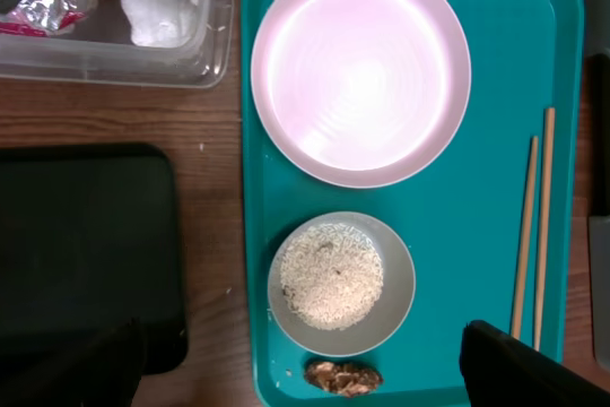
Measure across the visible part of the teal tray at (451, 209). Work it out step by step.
Actual span ~ 30.5 cm
Edge pixels: (244, 203), (571, 203)
Span in pixels = 571 - 244 = 327 px
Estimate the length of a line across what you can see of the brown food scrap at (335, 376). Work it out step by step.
Actual span ~ 6.5 cm
Edge pixels: (306, 369), (376, 387)
Span in pixels = sqrt((376 - 306)**2 + (387 - 369)**2) = 72 px
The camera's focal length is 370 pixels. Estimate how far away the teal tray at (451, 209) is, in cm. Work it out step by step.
Depth = focal length * actual span / span in pixels = 370 * 30.5 / 327 = 34.5 cm
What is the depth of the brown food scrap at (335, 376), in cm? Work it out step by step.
Depth = focal length * actual span / span in pixels = 370 * 6.5 / 72 = 33.4 cm
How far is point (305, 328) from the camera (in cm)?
31.5
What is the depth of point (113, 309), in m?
0.322
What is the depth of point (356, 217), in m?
0.318
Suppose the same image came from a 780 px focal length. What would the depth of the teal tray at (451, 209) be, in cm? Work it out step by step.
Depth = focal length * actual span / span in pixels = 780 * 30.5 / 327 = 72.8 cm
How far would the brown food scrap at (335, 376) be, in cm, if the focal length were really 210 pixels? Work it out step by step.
Depth = focal length * actual span / span in pixels = 210 * 6.5 / 72 = 19.0 cm
